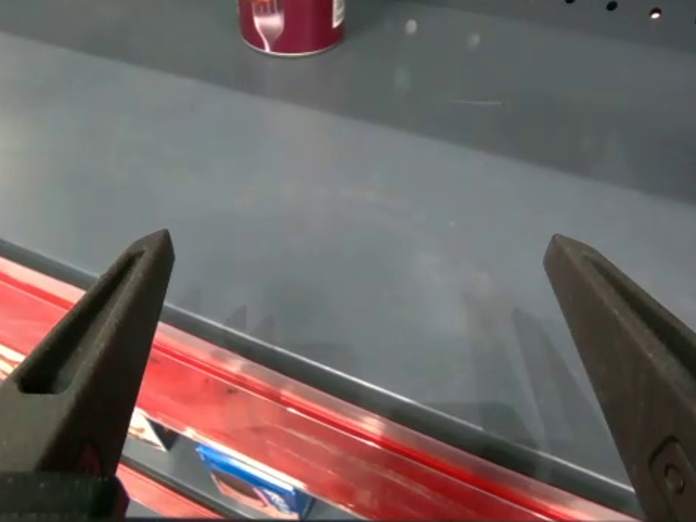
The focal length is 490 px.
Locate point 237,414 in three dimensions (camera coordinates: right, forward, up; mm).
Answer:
(-39, 168, -54)

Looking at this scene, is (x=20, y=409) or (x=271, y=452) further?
(x=271, y=452)

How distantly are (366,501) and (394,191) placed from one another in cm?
12.4

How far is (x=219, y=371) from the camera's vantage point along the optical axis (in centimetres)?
16.0

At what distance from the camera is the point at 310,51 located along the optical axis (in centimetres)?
28.6

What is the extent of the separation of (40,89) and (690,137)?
0.34m

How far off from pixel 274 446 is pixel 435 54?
234 mm

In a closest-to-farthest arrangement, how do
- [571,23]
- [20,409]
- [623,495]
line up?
[20,409]
[623,495]
[571,23]

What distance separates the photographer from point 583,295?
10.7 cm

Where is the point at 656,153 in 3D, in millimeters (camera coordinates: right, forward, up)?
(145, 235, 51)

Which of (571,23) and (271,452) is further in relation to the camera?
(571,23)

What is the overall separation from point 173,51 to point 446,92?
0.16m

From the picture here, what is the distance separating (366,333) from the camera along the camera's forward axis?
0.559ft

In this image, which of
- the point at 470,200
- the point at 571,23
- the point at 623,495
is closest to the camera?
the point at 623,495

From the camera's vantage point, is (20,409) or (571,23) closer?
(20,409)

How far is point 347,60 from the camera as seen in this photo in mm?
282

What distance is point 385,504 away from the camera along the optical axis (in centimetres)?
16.4

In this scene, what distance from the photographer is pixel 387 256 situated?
0.19 metres

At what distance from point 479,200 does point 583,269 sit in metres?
0.11

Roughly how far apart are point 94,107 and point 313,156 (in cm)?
12.1

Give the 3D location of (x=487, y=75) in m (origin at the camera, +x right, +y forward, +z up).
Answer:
(0.077, 0.275, 0.104)

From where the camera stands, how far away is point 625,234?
0.20 m

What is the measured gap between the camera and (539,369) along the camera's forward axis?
16.4cm
